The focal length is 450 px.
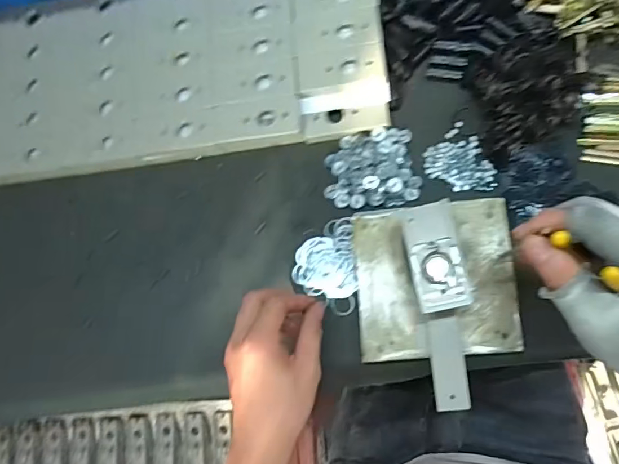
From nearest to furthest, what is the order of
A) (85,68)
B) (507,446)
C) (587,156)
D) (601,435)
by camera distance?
(587,156) → (507,446) → (85,68) → (601,435)

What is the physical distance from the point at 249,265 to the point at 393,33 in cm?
29.7

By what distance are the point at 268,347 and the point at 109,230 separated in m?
0.282

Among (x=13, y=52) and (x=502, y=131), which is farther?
(x=13, y=52)

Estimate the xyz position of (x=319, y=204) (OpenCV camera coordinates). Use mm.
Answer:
(13, -29, 488)

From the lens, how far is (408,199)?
1.511ft

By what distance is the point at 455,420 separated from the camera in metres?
0.479

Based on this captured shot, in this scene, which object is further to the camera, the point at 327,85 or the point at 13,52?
the point at 13,52

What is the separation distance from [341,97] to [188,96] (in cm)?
17.4

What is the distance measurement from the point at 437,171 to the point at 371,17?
0.592 ft

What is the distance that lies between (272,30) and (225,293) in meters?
0.296

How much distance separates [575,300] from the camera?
0.260 metres

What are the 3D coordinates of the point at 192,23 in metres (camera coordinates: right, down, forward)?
(-0.131, -0.236, 0.549)

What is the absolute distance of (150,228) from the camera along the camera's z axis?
532 mm

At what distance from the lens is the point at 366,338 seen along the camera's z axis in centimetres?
42.4

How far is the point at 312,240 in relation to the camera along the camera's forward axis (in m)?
0.474

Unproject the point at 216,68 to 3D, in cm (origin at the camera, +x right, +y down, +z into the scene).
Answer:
(-10.1, -18.1, 52.8)

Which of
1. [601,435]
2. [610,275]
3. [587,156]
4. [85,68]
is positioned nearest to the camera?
[610,275]

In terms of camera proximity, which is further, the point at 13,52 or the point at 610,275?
the point at 13,52

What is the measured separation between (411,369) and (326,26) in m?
0.379

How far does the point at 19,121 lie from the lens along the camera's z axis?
574 millimetres

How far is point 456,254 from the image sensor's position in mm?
376

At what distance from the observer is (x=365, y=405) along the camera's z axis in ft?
1.802
